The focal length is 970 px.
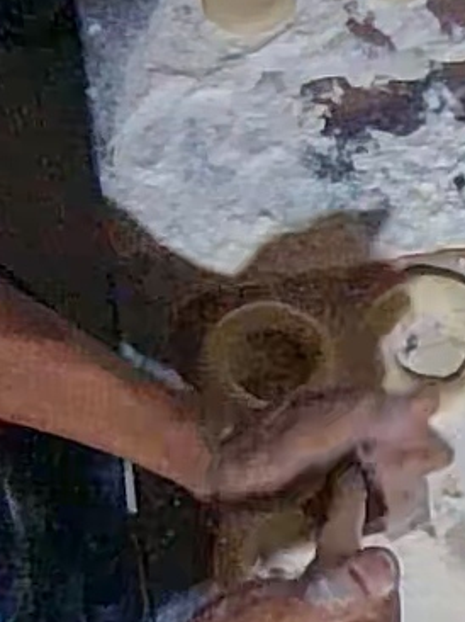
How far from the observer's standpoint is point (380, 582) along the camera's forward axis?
35.3 centimetres

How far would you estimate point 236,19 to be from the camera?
0.618 metres

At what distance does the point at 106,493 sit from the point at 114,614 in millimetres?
57

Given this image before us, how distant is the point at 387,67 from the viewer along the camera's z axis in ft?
1.990

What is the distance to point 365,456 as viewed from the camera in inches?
16.50

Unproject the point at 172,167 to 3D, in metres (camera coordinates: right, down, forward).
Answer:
(-0.037, -0.090, 0.598)

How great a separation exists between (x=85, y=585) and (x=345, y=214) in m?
0.257

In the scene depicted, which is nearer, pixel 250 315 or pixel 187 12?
pixel 250 315

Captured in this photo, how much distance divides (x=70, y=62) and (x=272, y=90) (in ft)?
0.445

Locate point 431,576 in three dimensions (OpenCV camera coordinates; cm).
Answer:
(10.6, 14.0, 52.0)

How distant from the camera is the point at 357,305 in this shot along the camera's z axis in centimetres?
55.8

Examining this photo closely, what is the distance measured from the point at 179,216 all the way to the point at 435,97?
178 millimetres

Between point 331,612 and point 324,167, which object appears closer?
point 331,612

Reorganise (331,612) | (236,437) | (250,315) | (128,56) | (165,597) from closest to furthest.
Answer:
(331,612)
(236,437)
(165,597)
(250,315)
(128,56)

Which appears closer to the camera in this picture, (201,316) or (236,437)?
(236,437)

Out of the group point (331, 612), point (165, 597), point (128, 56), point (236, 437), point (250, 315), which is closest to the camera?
point (331, 612)

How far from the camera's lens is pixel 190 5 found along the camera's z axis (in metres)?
0.623

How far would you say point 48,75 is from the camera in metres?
0.627

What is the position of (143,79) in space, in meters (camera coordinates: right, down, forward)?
(-0.057, -0.149, 0.612)

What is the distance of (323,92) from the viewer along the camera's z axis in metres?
0.603

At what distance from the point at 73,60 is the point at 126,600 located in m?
0.341

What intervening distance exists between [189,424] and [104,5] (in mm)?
316

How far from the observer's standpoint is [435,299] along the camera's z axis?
0.556 meters
